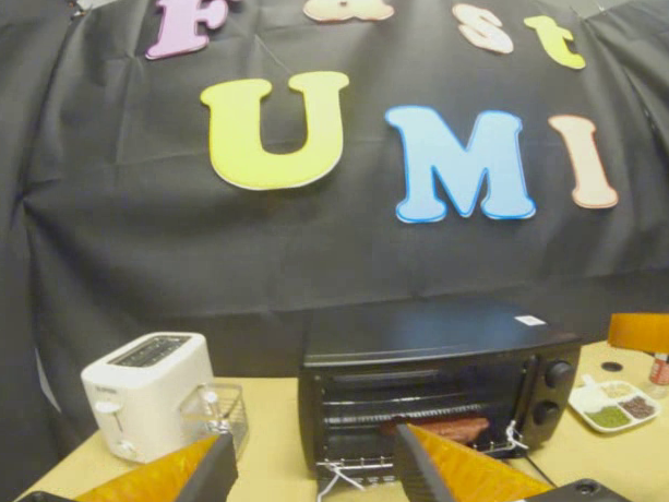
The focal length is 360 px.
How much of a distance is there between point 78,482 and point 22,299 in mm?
569

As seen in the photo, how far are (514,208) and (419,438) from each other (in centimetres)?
80.1

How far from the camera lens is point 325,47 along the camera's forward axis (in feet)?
2.609

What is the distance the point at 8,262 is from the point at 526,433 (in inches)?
43.90

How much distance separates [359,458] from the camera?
390 mm

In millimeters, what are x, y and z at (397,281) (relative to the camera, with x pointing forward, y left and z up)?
(777, -144, -76)

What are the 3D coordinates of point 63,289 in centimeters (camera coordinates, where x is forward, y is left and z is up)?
(72.3, 71.9, -10.5)

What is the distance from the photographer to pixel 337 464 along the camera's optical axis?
0.380m

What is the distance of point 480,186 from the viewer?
31.00 inches

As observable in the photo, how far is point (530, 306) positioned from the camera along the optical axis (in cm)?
77.2

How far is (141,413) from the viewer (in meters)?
0.370

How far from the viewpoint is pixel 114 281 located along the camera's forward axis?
0.744 m

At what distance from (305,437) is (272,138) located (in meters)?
0.714

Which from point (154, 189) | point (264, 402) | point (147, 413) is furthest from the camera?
point (154, 189)

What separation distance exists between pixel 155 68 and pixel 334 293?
866 mm

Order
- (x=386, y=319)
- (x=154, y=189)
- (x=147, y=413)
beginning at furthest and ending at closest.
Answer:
(x=154, y=189) → (x=386, y=319) → (x=147, y=413)

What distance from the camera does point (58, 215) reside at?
717 millimetres

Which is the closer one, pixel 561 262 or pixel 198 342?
pixel 198 342

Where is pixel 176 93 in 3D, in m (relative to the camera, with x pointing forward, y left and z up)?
(0.771, 0.405, 0.486)

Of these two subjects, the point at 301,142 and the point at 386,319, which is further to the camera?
the point at 301,142

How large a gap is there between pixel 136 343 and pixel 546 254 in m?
0.941

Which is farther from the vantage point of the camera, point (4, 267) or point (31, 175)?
point (31, 175)

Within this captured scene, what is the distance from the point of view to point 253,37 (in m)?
0.791
